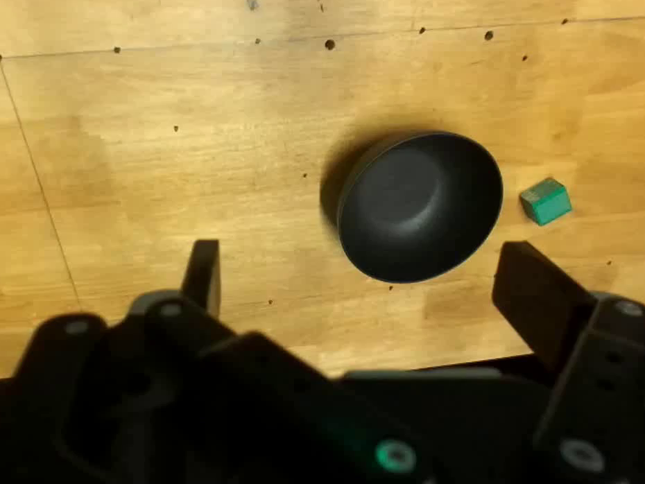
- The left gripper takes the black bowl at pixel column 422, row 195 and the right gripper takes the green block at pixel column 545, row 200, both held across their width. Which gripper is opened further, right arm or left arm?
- left arm
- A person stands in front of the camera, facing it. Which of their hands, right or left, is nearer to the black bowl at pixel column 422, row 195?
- left
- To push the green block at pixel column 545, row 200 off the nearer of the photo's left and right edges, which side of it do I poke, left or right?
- left
